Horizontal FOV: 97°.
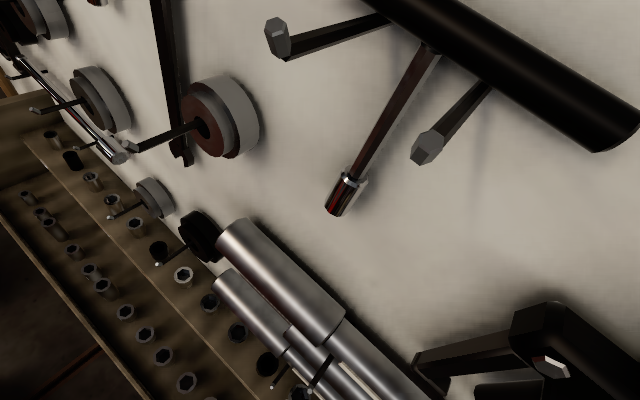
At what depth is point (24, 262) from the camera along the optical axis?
25.84 inches

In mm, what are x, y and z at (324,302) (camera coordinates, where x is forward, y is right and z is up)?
(225, 4, -81)

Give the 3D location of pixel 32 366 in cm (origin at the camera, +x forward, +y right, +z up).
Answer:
(56.4, -57.1, -33.1)

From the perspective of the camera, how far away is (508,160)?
10.5cm

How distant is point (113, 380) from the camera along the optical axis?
58.6 cm

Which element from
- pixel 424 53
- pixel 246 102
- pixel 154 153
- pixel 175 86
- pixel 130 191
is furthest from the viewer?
pixel 130 191

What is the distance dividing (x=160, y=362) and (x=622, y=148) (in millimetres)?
581

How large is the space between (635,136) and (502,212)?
0.045 metres

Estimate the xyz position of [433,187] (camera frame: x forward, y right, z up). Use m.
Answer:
(0.131, 0.052, 0.006)

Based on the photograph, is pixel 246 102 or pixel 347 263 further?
pixel 347 263

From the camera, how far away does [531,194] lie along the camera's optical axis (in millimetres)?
107

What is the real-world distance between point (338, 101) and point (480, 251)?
98mm

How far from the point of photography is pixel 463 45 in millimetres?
79

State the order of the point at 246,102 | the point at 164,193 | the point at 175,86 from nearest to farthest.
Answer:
the point at 246,102 < the point at 175,86 < the point at 164,193

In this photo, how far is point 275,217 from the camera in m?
0.241

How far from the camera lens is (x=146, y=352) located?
485 millimetres

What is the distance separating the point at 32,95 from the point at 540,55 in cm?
73.1

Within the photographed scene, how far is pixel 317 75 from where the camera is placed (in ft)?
0.450

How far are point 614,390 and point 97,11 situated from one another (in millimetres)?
393

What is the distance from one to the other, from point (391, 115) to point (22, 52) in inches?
26.90

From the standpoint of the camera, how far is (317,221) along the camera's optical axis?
0.205 m

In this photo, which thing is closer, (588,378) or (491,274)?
(588,378)

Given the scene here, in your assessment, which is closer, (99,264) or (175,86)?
(175,86)
